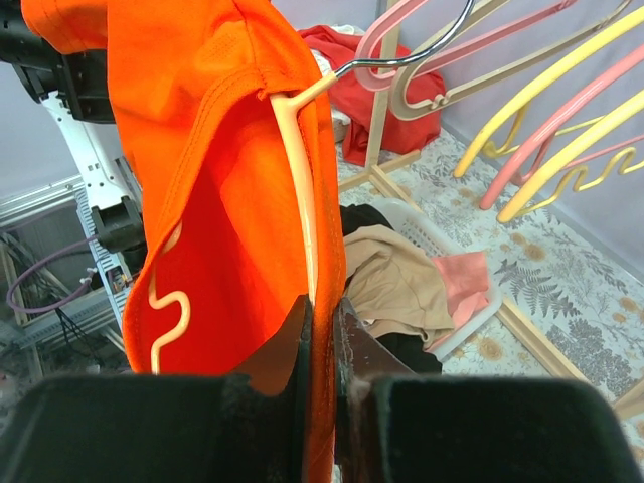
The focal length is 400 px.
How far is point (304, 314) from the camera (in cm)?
11.5
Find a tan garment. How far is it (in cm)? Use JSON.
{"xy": [396, 292], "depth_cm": 57.4}
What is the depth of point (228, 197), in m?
0.18
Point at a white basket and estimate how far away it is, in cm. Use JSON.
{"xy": [408, 221], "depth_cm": 69.1}
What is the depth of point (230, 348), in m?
0.21
